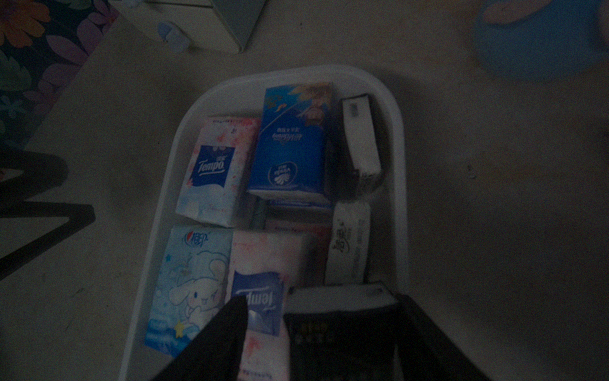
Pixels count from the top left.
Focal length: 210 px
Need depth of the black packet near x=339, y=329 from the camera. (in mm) 81 millimeters.
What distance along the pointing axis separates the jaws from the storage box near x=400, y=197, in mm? 32 millimeters.
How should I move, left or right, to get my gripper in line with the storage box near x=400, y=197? Right.
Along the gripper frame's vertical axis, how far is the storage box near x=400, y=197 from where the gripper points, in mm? Up: 35 millimeters.
